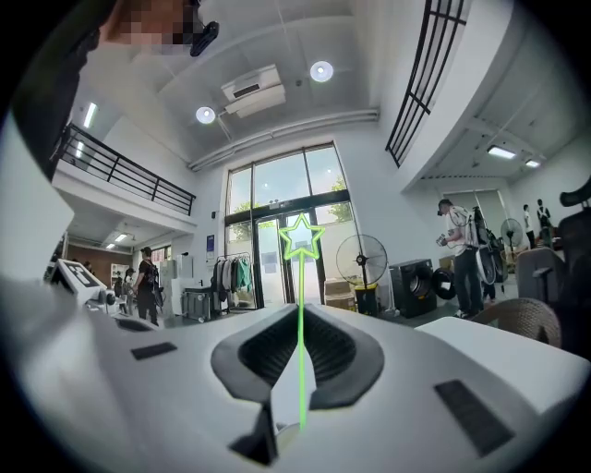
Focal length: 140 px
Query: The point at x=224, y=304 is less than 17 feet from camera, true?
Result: yes
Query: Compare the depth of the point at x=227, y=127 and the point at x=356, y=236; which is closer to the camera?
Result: the point at x=356, y=236
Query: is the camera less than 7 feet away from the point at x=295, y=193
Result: no
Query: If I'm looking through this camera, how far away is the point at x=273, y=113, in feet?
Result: about 12.3 feet
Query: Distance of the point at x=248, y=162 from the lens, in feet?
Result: about 13.8 feet
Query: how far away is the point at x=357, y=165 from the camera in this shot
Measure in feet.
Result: about 10.5 feet
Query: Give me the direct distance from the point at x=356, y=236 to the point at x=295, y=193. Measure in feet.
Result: about 7.0 feet
